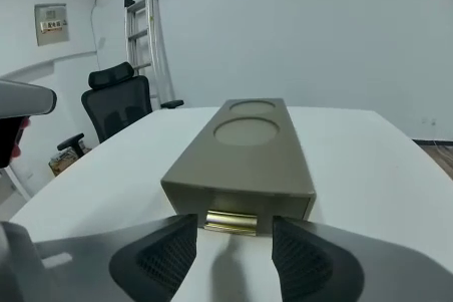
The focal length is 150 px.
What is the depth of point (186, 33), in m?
1.410
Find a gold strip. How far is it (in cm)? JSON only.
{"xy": [233, 220], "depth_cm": 11.5}
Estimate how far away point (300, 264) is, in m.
0.062
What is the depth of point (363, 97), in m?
1.277
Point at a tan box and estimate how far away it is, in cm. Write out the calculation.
Position in the image: (242, 155)
Opposite edges: (168, 198), (301, 148)
Size in pixels = √((301 - 168)² + (198 - 148)²) = 142 px
Actual size ≈ 13.0 cm
Distance = focal length × actual size / size in pixels = 150 × 13.0 / 142 = 13.7 cm
